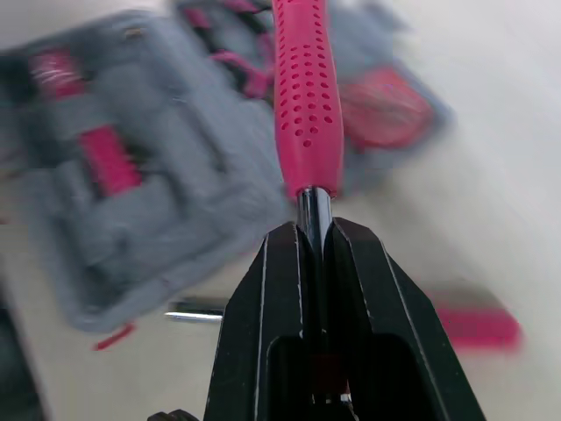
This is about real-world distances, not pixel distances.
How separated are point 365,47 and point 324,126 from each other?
185 mm

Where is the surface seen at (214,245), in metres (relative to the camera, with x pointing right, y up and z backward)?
(-0.034, -0.019, -0.183)

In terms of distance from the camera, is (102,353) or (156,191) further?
(156,191)

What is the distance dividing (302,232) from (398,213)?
5.06 inches

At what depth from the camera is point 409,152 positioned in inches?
8.57

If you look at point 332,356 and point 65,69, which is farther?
point 65,69

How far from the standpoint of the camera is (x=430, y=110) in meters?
0.22

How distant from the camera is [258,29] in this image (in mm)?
248

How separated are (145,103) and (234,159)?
7.2cm

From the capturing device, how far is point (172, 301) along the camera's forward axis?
166mm

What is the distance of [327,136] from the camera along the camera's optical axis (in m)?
0.10

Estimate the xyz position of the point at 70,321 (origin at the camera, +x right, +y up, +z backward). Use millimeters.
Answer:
(-99, -53, -161)

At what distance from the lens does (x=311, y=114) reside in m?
0.10

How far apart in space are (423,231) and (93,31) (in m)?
0.25

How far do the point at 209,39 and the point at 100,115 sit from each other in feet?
0.30

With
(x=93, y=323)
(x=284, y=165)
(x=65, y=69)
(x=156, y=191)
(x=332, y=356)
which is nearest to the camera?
(x=332, y=356)

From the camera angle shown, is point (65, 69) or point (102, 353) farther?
point (65, 69)

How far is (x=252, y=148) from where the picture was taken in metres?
0.20

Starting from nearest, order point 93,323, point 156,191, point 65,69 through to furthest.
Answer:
point 93,323, point 156,191, point 65,69

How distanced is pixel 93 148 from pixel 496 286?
240mm

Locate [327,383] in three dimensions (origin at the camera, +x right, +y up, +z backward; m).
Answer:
(0.010, -0.035, -0.068)

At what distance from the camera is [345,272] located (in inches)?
2.71

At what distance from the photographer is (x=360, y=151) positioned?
21.5 cm
